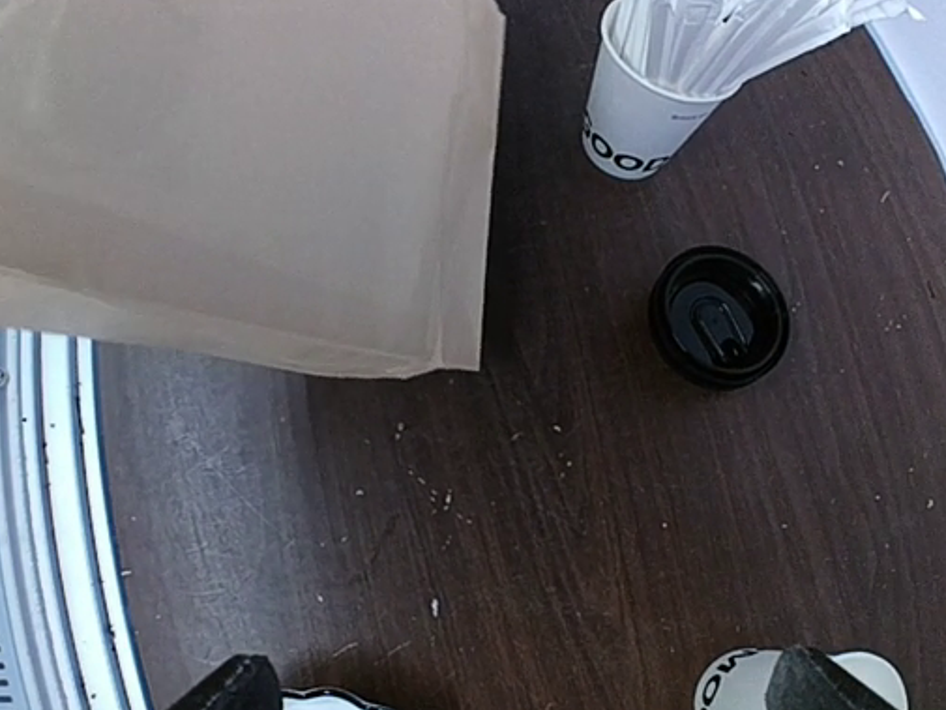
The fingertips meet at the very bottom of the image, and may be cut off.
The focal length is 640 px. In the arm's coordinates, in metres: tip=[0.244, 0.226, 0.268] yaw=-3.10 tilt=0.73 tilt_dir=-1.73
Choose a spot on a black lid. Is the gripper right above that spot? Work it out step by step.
Black lid: at (720, 311)
Going straight down, the gripper lands at: (446, 593)
Gap right in the image ≈ 0.169 m
Gap up in the image ≈ 0.166 m
Image right, in the arm's axes = (cos(yaw), sin(yaw)) = (cos(-3.10), sin(-3.10)) = (-0.999, -0.042)
Image up, in the arm's axes = (-sin(yaw), cos(yaw)) = (0.042, -0.999)
Move = gap right × image right + gap up × image up = 0.169 × (-0.999, -0.042) + 0.166 × (0.042, -0.999) = (-0.162, -0.173) m
Target = tip + move = (0.244, 0.226) + (-0.162, -0.173) = (0.082, 0.053) m
Distance to move = √((-0.162)² + (-0.173)²) = 0.237 m
Lined up (within 0.02 m)? 0.237 ≥ 0.02, so no
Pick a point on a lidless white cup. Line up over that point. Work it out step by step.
Lidless white cup: at (727, 699)
Going straight down, the gripper lands at: (446, 593)
Gap right in the image ≈ 0.143 m
Gap up in the image ≈ -0.064 m
Image right, in the arm's axes = (cos(yaw), sin(yaw)) = (cos(-3.10), sin(-3.10)) = (-0.999, -0.042)
Image up, in the arm's axes = (-sin(yaw), cos(yaw)) = (0.042, -0.999)
Move = gap right × image right + gap up × image up = 0.143 × (-0.999, -0.042) + (-0.064) × (0.042, -0.999) = (-0.146, 0.058) m
Target = tip + move = (0.244, 0.226) + (-0.146, 0.058) = (0.098, 0.284) m
Distance to move = √((-0.146)² + 0.058²) = 0.157 m
Already lined up (within 0.02 m)? 0.157 ≥ 0.02, so no
